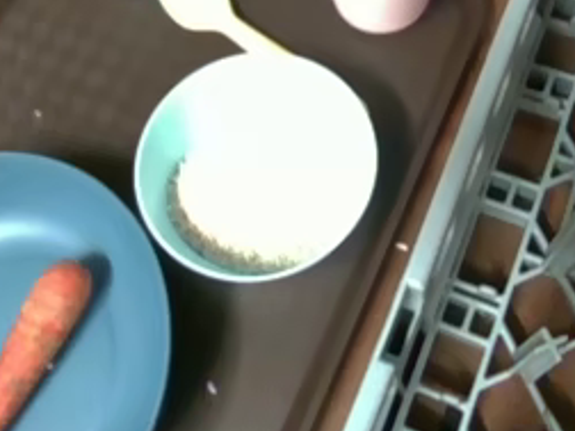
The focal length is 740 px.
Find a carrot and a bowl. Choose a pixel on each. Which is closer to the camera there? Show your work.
Carrot: at (53, 308), depth ≈ 36.4 cm
Bowl: at (263, 117), depth ≈ 40.5 cm
Comparison: 36.4 < 40.5
Answer: carrot
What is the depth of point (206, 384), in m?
0.368
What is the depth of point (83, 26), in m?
0.463
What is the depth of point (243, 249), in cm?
38.1
